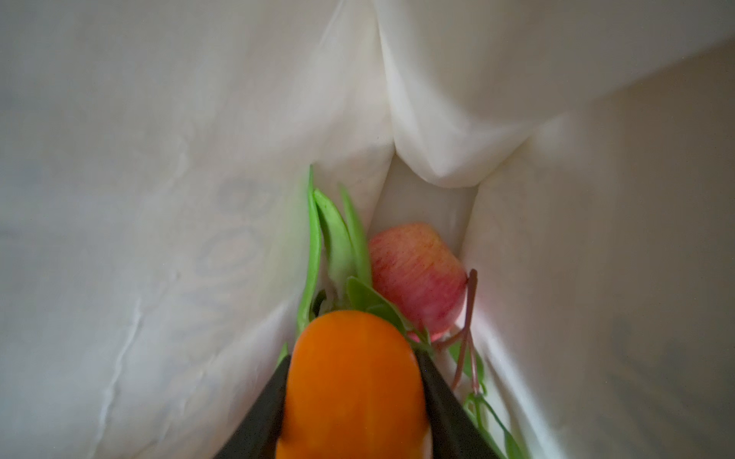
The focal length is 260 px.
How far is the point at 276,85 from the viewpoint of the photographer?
0.069 metres

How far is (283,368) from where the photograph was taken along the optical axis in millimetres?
84

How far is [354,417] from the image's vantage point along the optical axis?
0.068m

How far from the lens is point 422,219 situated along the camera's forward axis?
175 millimetres

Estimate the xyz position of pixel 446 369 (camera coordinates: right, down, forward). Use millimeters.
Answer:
(57, 85, 160)

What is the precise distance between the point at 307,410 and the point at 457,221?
0.136 metres

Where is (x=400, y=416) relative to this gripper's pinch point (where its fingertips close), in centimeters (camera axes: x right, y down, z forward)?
(1.3, -0.1, -2.4)

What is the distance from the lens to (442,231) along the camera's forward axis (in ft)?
0.564

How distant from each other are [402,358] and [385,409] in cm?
1.4

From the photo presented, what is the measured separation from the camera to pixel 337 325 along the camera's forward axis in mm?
84

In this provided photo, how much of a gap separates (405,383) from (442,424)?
0.013m

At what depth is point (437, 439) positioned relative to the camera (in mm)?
72

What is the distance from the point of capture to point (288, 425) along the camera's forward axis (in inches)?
2.75

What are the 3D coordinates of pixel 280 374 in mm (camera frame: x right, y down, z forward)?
(-24, 45, 82)

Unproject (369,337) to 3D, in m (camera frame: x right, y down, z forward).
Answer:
(0.004, 0.034, 0.081)

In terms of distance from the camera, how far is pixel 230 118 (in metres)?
0.066

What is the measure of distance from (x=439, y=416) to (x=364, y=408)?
0.065ft

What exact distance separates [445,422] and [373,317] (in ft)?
0.111
